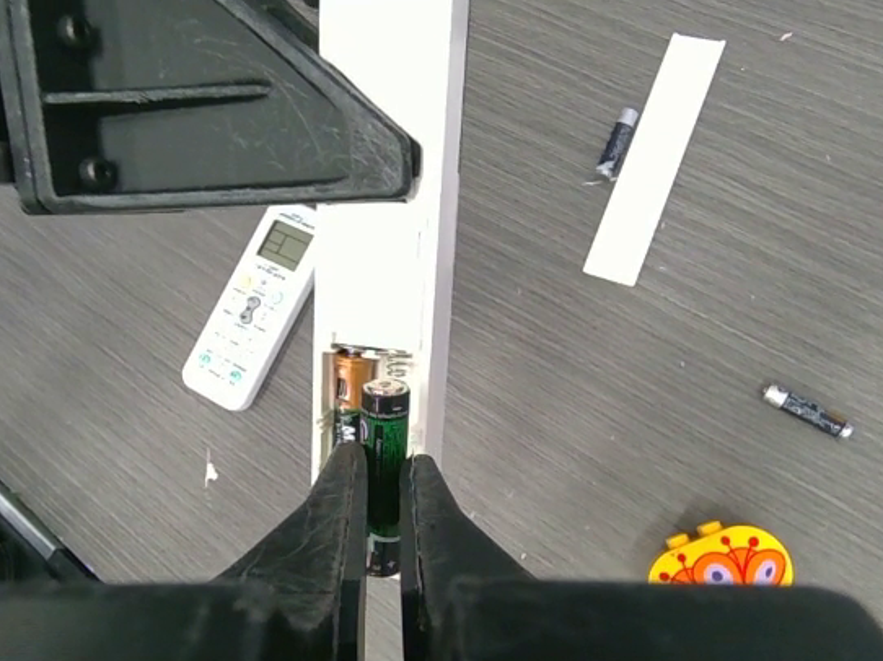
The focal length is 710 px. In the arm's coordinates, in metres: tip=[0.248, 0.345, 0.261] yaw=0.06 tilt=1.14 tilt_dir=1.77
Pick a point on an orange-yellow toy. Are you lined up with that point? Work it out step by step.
Orange-yellow toy: at (735, 554)
Where the gripper would land if lowered vertically: (534, 520)
Gap right in the image ≈ 0.093 m
Gap up in the image ≈ -0.018 m
Image right, in the arm's axes = (cos(yaw), sin(yaw)) = (cos(0.06), sin(0.06)) = (0.998, 0.060)
Image up, in the arm's axes = (-sin(yaw), cos(yaw)) = (-0.060, 0.998)
Move = gap right × image right + gap up × image up = 0.093 × (0.998, 0.060) + (-0.018) × (-0.060, 0.998) = (0.094, -0.012) m
Goal = tip + move = (0.248, 0.345) + (0.094, -0.012) = (0.342, 0.333) m
Distance to move = √(0.094² + (-0.012)²) = 0.095 m
Lined up (within 0.02 m)? 0.095 ≥ 0.02, so no
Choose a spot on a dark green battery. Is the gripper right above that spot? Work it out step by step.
Dark green battery: at (385, 402)
Where the gripper would land if lowered vertically: (534, 520)
Gap right in the image ≈ -0.001 m
Gap up in the image ≈ 0.013 m
Image right, in the arm's axes = (cos(yaw), sin(yaw)) = (cos(0.06), sin(0.06)) = (0.998, 0.060)
Image up, in the arm's axes = (-sin(yaw), cos(yaw)) = (-0.060, 0.998)
Move = gap right × image right + gap up × image up = -0.001 × (0.998, 0.060) + 0.013 × (-0.060, 0.998) = (-0.002, 0.013) m
Goal = tip + move = (0.248, 0.345) + (-0.002, 0.013) = (0.246, 0.358) m
Distance to move = √((-0.002)² + 0.013²) = 0.013 m
Lined up (within 0.02 m)? 0.013 < 0.02, so yes
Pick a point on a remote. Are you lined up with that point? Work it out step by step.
Remote: at (246, 329)
Where the gripper would land if lowered vertically: (534, 520)
Gap right in the image ≈ -0.164 m
Gap up in the image ≈ 0.115 m
Image right, in the arm's axes = (cos(yaw), sin(yaw)) = (cos(0.06), sin(0.06)) = (0.998, 0.060)
Image up, in the arm's axes = (-sin(yaw), cos(yaw)) = (-0.060, 0.998)
Move = gap right × image right + gap up × image up = -0.164 × (0.998, 0.060) + 0.115 × (-0.060, 0.998) = (-0.171, 0.105) m
Goal = tip + move = (0.248, 0.345) + (-0.171, 0.105) = (0.077, 0.450) m
Distance to move = √((-0.171)² + 0.105²) = 0.201 m
Lined up (within 0.02 m)? 0.201 ≥ 0.02, so no
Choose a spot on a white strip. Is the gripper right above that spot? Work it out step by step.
White strip: at (673, 106)
Where the gripper would land if lowered vertically: (534, 520)
Gap right in the image ≈ 0.089 m
Gap up in the image ≈ 0.228 m
Image right, in the arm's axes = (cos(yaw), sin(yaw)) = (cos(0.06), sin(0.06)) = (0.998, 0.060)
Image up, in the arm's axes = (-sin(yaw), cos(yaw)) = (-0.060, 0.998)
Move = gap right × image right + gap up × image up = 0.089 × (0.998, 0.060) + 0.228 × (-0.060, 0.998) = (0.075, 0.233) m
Goal = tip + move = (0.248, 0.345) + (0.075, 0.233) = (0.323, 0.578) m
Distance to move = √(0.075² + 0.233²) = 0.245 m
Lined up (within 0.02 m)? 0.245 ≥ 0.02, so no
